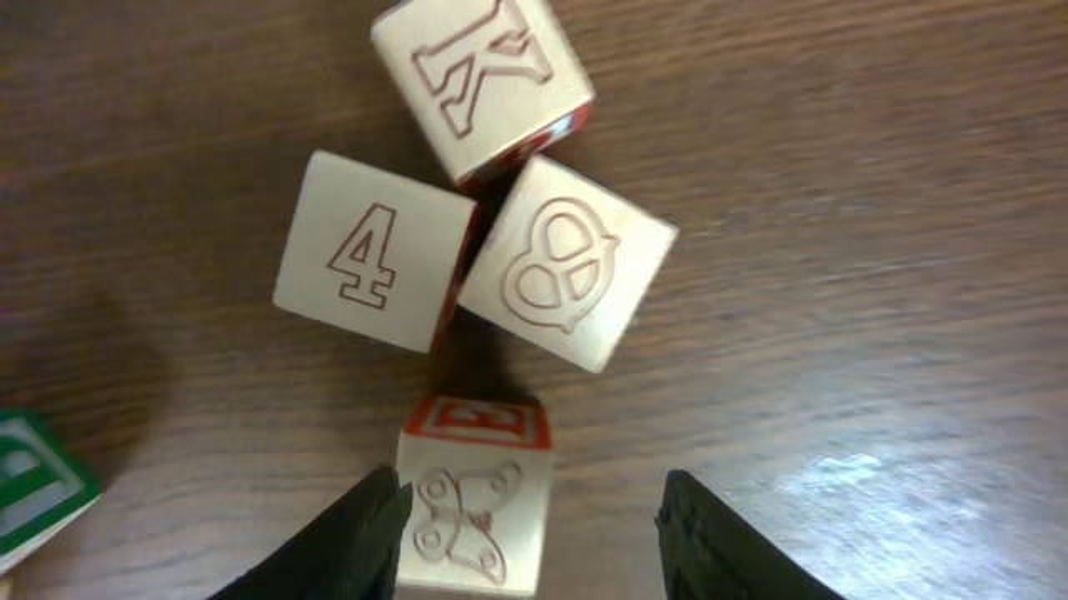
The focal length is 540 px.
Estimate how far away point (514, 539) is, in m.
0.107
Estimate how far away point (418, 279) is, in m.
0.100
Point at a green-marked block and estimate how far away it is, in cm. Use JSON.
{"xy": [50, 490], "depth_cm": 12.7}
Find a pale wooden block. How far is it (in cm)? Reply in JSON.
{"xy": [379, 232], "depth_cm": 9.9}
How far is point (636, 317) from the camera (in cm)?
13.3
